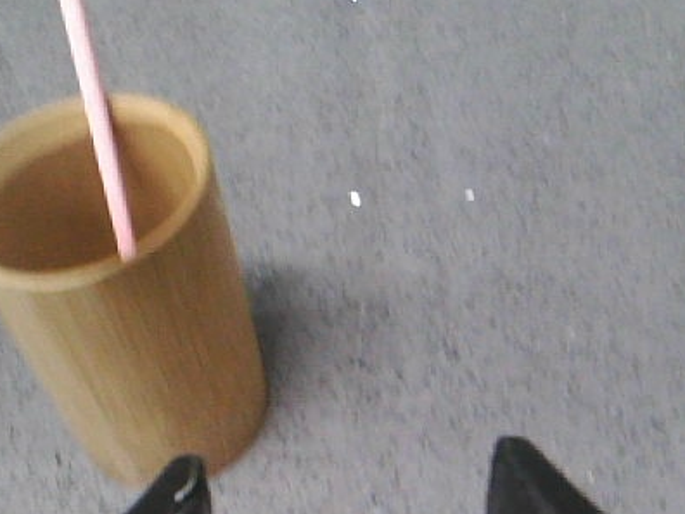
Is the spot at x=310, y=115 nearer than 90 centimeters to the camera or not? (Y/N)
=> Y
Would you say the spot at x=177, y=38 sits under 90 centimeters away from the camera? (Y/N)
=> Y
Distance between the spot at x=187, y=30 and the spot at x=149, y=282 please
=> 33.7 centimeters
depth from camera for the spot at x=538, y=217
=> 41.9 centimeters
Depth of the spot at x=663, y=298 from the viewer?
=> 38.1 centimeters
